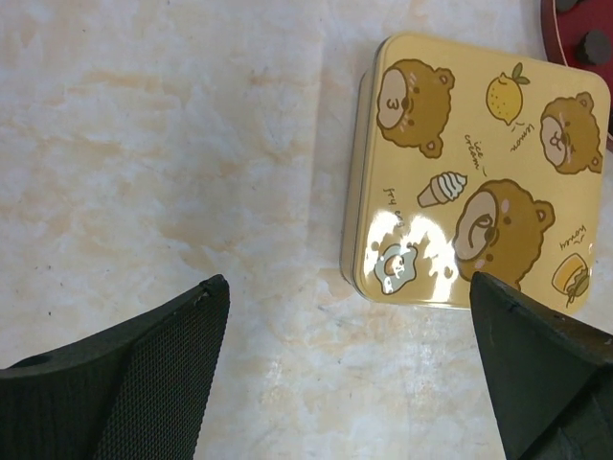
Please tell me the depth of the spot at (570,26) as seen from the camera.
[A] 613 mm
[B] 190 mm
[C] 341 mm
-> C
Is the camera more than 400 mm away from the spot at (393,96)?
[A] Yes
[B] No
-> B
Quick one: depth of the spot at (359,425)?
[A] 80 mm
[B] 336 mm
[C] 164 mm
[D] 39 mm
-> B
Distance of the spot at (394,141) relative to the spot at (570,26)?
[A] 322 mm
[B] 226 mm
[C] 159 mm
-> B
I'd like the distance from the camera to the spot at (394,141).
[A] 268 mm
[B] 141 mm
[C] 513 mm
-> A
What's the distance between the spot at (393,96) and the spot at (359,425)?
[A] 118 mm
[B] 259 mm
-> B
